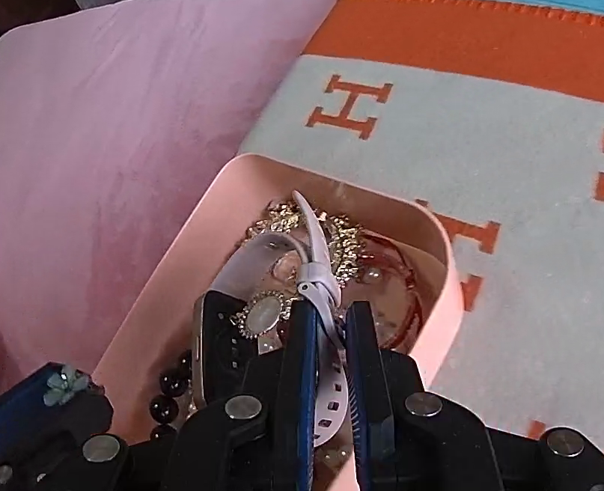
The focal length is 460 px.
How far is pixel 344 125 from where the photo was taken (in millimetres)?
275

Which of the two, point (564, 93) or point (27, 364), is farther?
point (27, 364)

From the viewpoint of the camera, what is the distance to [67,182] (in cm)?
64.0

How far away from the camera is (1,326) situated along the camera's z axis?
1.911 ft

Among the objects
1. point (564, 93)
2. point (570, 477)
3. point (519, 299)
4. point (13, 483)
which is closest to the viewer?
point (570, 477)

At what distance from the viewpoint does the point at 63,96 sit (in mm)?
803

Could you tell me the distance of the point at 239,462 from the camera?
0.249 ft

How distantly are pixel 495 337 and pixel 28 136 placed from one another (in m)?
0.94

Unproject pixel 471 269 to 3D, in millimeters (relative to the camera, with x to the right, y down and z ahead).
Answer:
(78, 12, 204)

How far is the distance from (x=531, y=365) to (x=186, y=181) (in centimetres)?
40.4

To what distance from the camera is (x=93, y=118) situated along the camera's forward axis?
687mm

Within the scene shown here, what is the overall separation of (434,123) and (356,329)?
0.18 meters

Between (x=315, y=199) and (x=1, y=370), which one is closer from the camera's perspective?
(x=315, y=199)

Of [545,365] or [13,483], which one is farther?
[545,365]

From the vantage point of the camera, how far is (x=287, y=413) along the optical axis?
0.277 feet

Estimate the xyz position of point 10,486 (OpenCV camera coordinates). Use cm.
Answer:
(-10.7, 9.1, 12.7)

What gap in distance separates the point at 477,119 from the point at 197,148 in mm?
350

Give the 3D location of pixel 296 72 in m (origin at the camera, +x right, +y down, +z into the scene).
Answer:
(-0.005, -0.124, 0.316)

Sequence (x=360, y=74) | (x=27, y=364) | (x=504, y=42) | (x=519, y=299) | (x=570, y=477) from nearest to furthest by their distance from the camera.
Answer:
(x=570, y=477), (x=519, y=299), (x=504, y=42), (x=360, y=74), (x=27, y=364)

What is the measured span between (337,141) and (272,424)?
0.703ft

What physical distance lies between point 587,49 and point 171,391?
305mm

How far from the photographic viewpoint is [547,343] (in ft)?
0.57

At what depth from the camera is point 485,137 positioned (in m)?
0.23
